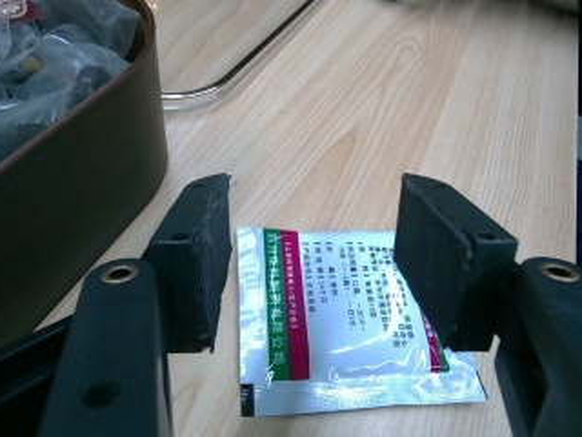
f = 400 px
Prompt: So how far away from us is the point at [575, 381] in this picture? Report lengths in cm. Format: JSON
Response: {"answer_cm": 5.2}

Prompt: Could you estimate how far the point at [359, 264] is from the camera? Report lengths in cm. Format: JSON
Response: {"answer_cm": 16.2}

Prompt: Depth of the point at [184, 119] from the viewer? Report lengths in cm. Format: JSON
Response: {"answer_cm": 19.6}

